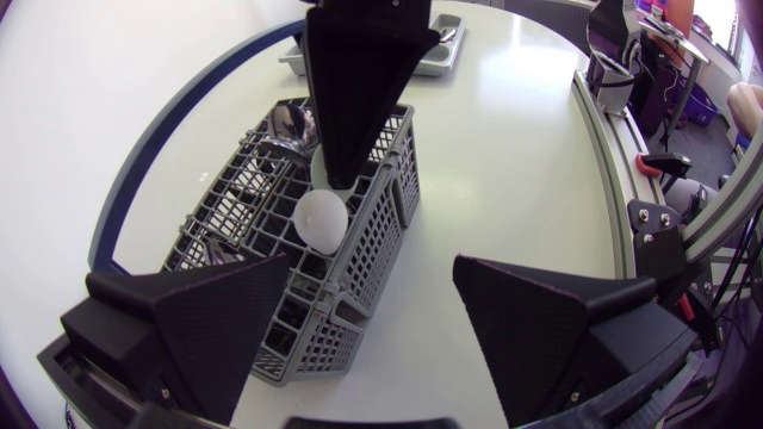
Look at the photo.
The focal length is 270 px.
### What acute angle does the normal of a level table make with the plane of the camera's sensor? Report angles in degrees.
58°

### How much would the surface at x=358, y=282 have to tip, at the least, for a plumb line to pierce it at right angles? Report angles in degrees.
90°

